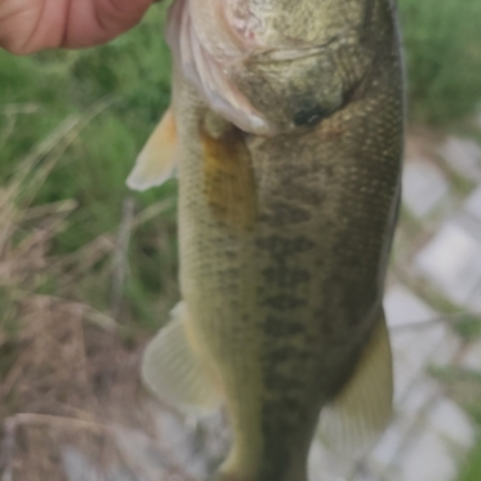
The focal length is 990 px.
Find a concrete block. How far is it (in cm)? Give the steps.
Location: (452, 262)
Edges: (449, 222), (457, 303)
Size in the image = √((457 - 449)² + (303 - 222)²) = 81 px
Actual size ≈ 26.0 cm
Depth = focal length · actual size / size in the image = 990 · 26.0 / 81 = 317.8 cm
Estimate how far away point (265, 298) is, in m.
1.592
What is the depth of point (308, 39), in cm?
145.6
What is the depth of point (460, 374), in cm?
281.5
